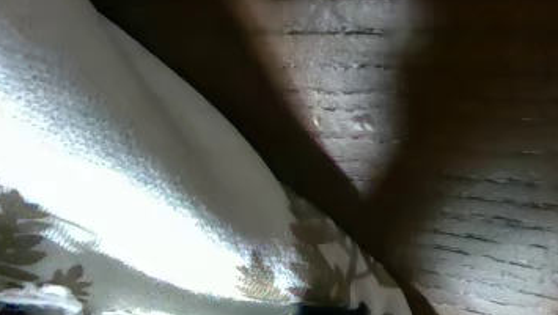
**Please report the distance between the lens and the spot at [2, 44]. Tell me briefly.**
The camera sees the spot at [2, 44] at a depth of 0.068 meters.

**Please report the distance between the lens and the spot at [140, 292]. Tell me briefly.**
The camera sees the spot at [140, 292] at a depth of 0.102 meters.

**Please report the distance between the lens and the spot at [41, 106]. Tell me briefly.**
The camera sees the spot at [41, 106] at a depth of 0.073 meters.

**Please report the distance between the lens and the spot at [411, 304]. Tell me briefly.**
The camera sees the spot at [411, 304] at a depth of 0.090 meters.

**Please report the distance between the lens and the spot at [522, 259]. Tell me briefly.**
The camera sees the spot at [522, 259] at a depth of 0.072 meters.

